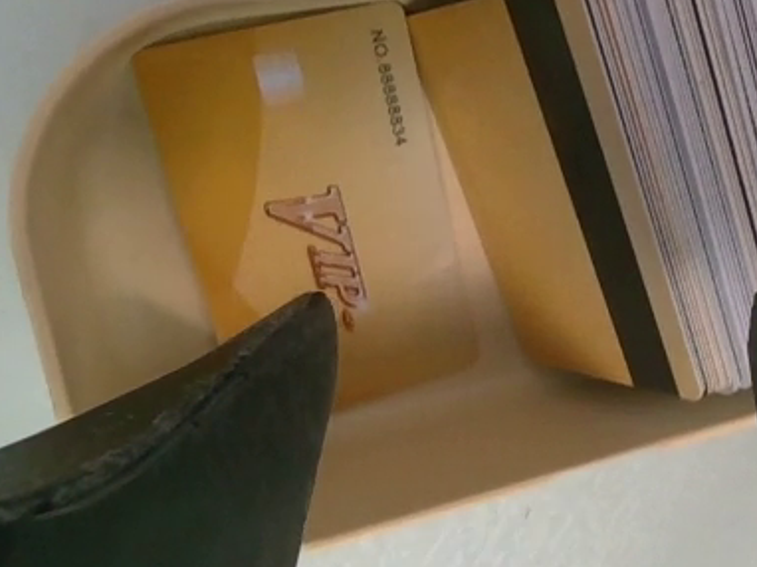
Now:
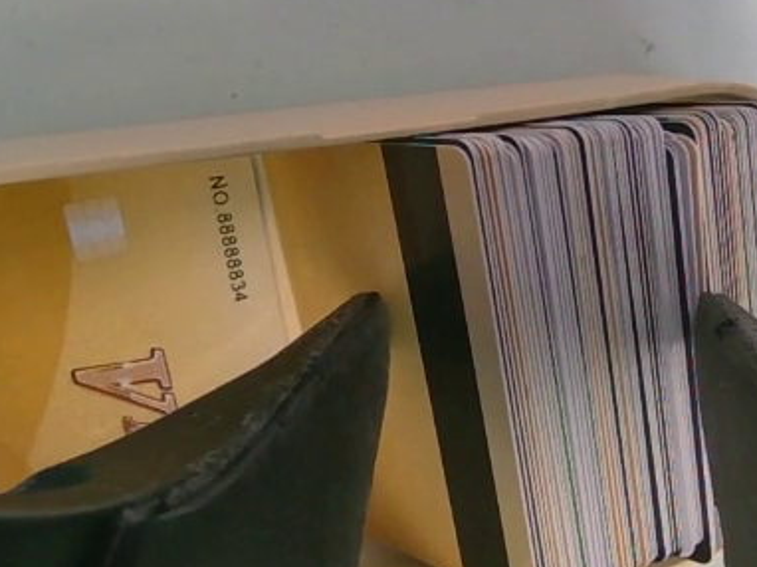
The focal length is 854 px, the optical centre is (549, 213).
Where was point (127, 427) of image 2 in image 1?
[320, 255]
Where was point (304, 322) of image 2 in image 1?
[466, 170]
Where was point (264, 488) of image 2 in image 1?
on the gripper
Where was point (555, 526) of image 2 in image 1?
[696, 329]
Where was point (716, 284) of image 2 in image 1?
out of view
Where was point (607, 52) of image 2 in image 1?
out of view
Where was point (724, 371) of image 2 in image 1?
on the gripper
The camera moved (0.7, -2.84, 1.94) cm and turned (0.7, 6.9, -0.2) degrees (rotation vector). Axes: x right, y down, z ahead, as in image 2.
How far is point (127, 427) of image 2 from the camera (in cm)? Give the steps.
In image 1: (320, 255)
Lens distortion: small
With the camera's turn undone = (320, 255) rotated by (-0.7, -6.9, 0.2) degrees = (205, 266)
Disparity in y = 266 - 427 = -161 px
Pixels from centre = 266 - 213 = 53 px
Depth = (focal length · move down - pixels from centre · move ahead) / disparity = (854 · (-2.84) - 53 · 1.94) / (-161) = (-2425.36 - 102.82) / (-161) = -2528.18 / (-161) = 15.7 cm
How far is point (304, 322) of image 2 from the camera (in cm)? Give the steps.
In image 1: (466, 170)
Lens distortion: small
With the camera's turn undone = (466, 170) rotated by (-0.7, -6.9, 0.2) degrees = (361, 179)
Disparity in y = 179 - 322 = -143 px
Pixels from centre = 179 - 213 = -34 px
Depth = (focal length · move down - pixels from centre · move ahead) / disparity = (854 · (-2.84) - (-34) · 1.94) / (-143) = (-2425.36 - (-65.96)) / (-143) = -2359.4 / (-143) = 16.5 cm
